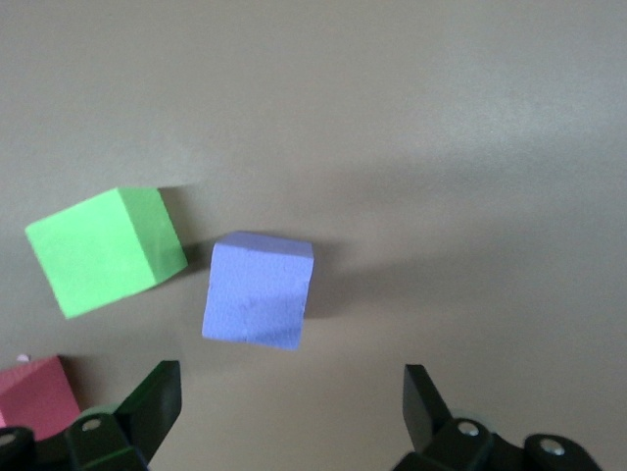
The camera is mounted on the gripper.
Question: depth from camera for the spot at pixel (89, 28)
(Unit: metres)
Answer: ~0.256 metres

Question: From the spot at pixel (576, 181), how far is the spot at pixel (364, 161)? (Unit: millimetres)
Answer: ~160 millimetres

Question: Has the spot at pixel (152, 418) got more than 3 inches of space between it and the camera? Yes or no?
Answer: yes

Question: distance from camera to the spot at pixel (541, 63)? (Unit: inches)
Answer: ~10.6 inches

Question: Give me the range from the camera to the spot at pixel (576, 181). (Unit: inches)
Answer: ~11.1 inches

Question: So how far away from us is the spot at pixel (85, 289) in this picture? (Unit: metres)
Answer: ~0.221 metres

